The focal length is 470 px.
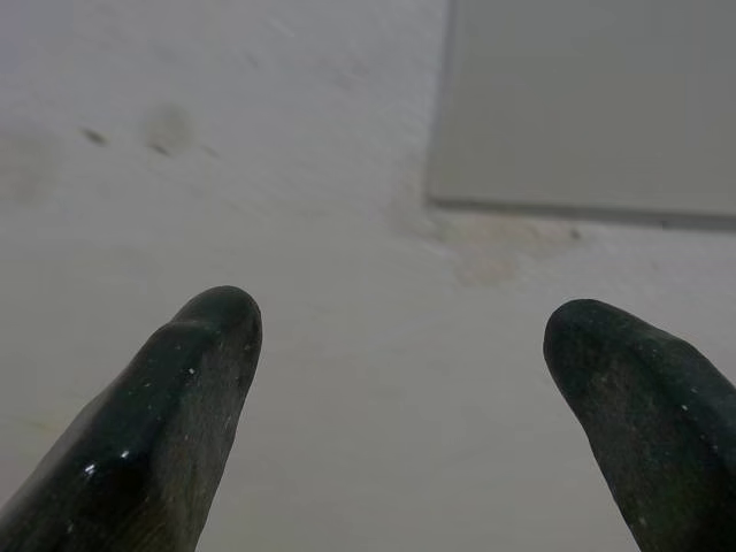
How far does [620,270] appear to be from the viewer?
0.293m

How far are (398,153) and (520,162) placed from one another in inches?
2.67

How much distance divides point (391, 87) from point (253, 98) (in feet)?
0.235

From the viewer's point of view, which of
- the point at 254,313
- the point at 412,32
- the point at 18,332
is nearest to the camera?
the point at 254,313

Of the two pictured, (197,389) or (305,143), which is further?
(305,143)

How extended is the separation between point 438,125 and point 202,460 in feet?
0.714

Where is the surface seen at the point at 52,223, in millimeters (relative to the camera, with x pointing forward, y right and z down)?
(269, -185, -30)

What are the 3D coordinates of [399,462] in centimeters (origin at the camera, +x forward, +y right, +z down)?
(36.6, 2.1, 14.8)

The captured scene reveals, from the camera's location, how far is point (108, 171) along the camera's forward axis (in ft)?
0.844

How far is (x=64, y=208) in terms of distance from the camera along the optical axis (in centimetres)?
26.6

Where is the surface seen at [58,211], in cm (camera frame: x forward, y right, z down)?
(26.6, -18.0, -3.6)

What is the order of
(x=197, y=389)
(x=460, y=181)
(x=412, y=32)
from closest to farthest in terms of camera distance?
(x=197, y=389) → (x=412, y=32) → (x=460, y=181)

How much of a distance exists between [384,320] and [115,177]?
0.179 meters

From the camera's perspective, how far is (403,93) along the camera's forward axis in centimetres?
24.3

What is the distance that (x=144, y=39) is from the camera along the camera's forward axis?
0.750 ft

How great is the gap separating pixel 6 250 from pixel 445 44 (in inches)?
10.87

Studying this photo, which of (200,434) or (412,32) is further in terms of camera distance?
(412,32)

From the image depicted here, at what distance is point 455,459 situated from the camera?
0.366m

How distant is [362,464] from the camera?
36.6cm

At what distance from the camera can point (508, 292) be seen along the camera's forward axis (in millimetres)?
298

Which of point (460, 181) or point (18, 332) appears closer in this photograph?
point (460, 181)

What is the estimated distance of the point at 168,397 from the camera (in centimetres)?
6.2
